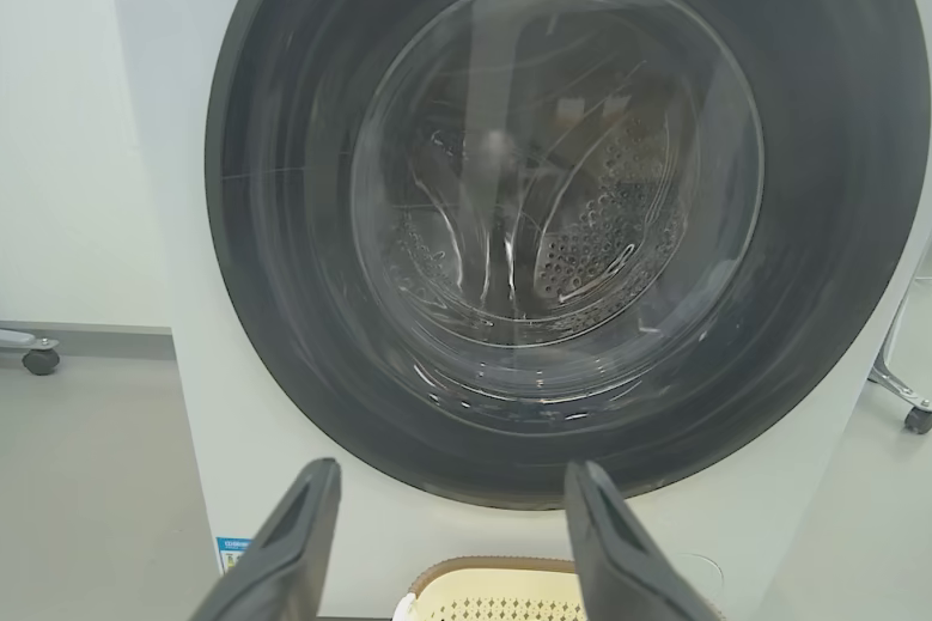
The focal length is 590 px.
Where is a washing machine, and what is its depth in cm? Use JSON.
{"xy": [548, 196], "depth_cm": 46.0}
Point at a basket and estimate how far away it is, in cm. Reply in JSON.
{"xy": [463, 609], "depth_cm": 57.5}
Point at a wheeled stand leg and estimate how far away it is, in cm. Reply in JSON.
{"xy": [920, 420], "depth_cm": 110.1}
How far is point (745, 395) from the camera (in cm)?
45.4
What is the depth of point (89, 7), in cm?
90.7
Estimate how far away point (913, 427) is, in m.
1.111
